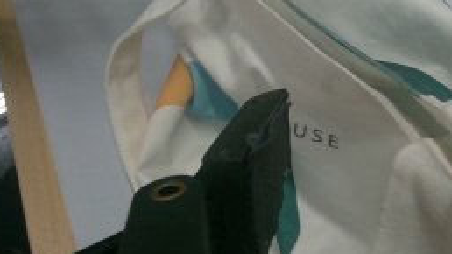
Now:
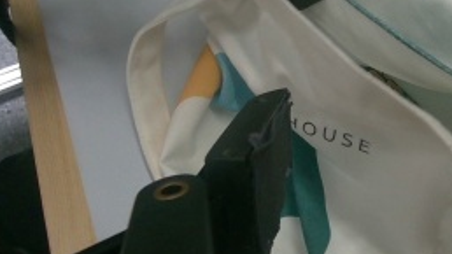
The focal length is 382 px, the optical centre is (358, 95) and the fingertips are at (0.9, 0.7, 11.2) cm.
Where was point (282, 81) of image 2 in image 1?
[258, 83]
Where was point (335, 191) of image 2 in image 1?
[306, 187]
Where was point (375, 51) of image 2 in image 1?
[336, 49]
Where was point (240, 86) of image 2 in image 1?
[215, 92]
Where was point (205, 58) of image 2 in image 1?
[178, 68]
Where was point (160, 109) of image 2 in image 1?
[138, 118]
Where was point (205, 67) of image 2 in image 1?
[178, 76]
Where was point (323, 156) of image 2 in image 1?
[294, 153]
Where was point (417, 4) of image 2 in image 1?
[381, 4]
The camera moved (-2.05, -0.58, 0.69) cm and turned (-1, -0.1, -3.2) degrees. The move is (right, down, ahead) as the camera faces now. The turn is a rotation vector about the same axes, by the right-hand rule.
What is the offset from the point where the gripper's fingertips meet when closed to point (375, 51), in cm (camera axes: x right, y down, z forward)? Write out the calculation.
In image 1: (336, 49)
Lens distortion: small
Corrected for the turn = (336, 49) rotated by (1, 0.1, 3.2) degrees = (339, 41)
Parallax in x = 339 - 375 = -36 px
Pixels from centre = 339 - 358 = -19 px
Depth = (focal length * move right - pixels from centre * move ahead) / parallax = (382 * (-2.05) - (-19) * 0.69) / (-36) = (-783.1 - (-13.11)) / (-36) = -769.99 / (-36) = 21.4 cm
Right of the camera = (x - centre x) * depth / focal length = (375 - 358) * 21.4 / 382 = 1.0 cm
Down from the camera = (y - centre y) * depth / focal length = (51 - 95) * 21.4 / 382 = -2.5 cm
Offset = (right, down, depth) - fingertips = (1.0, -2.5, 21.4) - (0.9, 0.7, 11.2) = (0.1, -3.2, 10.2) cm
Is that point where the fingertips would close? no
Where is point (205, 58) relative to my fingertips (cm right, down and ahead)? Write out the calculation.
In image 1: (178, 68)
Lens distortion: small
Corrected for the turn = (178, 68) rotated by (1, 0.1, 3.2) degrees = (180, 51)
Parallax in x = 180 - 205 = -25 px
Pixels from centre = 180 - 358 = -178 px
Depth = (focal length * move right - pixels from centre * move ahead) / parallax = (382 * (-2.05) - (-178) * 0.69) / (-25) = (-783.1 - (-122.82)) / (-25) = -660.28 / (-25) = 26.4 cm
Right of the camera = (x - centre x) * depth / focal length = (205 - 358) * 26.4 / 382 = -10.6 cm
Down from the camera = (y - centre y) * depth / focal length = (58 - 95) * 26.4 / 382 = -2.6 cm
Offset = (right, down, depth) - fingertips = (-10.6, -2.6, 26.4) - (0.9, 0.7, 11.2) = (-11.5, -3.3, 15.2) cm
Is that point where the fingertips would close? no
